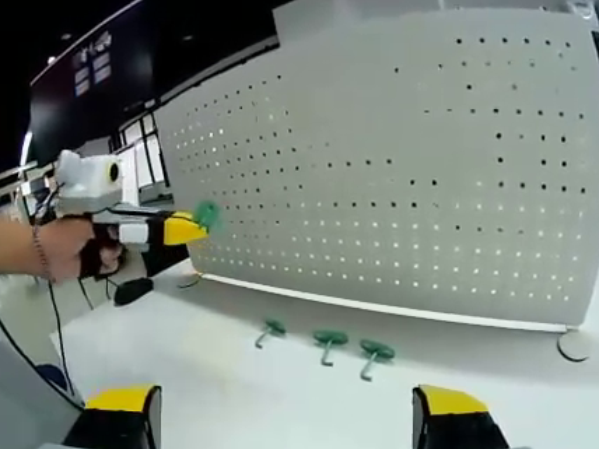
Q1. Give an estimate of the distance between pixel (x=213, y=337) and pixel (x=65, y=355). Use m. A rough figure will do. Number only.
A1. 0.30

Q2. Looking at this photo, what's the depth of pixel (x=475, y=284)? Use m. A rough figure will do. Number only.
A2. 0.31

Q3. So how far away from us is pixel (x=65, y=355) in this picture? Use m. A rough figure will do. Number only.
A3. 0.36

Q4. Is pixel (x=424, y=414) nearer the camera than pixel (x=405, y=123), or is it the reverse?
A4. pixel (x=424, y=414)

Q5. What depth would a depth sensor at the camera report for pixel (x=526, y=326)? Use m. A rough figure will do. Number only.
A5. 0.28

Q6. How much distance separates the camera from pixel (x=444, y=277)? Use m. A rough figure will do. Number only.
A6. 0.33

